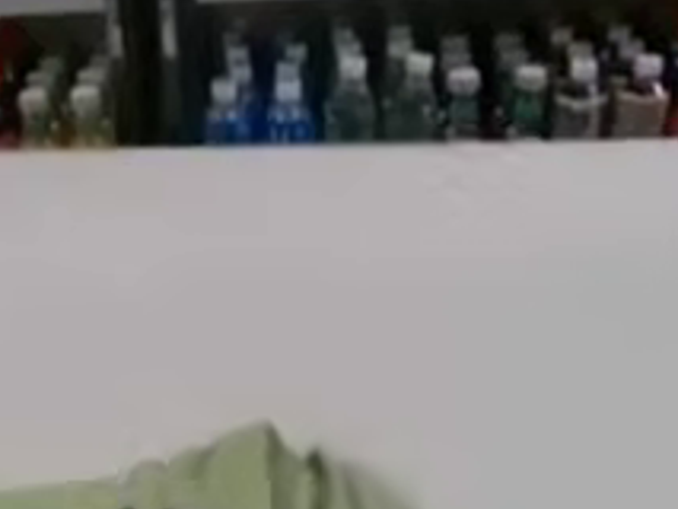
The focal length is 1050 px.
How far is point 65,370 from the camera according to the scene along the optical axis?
430 mm

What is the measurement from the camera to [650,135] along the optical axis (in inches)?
55.50

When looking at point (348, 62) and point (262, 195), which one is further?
point (348, 62)

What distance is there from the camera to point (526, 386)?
434 millimetres

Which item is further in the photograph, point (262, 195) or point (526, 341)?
point (262, 195)

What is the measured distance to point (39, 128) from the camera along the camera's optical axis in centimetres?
136.6

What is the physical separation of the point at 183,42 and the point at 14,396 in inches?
36.18

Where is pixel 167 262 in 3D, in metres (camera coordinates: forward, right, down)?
(0.510, -0.086, 0.004)

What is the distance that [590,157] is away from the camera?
618 millimetres

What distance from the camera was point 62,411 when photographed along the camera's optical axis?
0.406m

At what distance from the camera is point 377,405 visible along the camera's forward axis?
1.374 ft

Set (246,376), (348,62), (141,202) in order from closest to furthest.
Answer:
1. (246,376)
2. (141,202)
3. (348,62)

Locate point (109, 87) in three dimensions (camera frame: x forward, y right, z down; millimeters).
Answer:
(1384, -311, -225)

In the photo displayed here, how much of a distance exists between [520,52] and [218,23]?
40.9 centimetres

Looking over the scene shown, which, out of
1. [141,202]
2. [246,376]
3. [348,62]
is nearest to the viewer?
[246,376]

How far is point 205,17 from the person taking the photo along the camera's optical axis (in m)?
1.338

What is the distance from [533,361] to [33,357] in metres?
0.210

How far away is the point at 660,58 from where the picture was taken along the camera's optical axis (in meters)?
1.393

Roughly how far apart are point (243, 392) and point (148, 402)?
3.9 cm

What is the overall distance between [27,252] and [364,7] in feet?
3.550

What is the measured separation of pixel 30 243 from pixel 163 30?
0.755m

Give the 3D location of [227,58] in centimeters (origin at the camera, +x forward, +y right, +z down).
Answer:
(144.4, -15.8, -26.8)
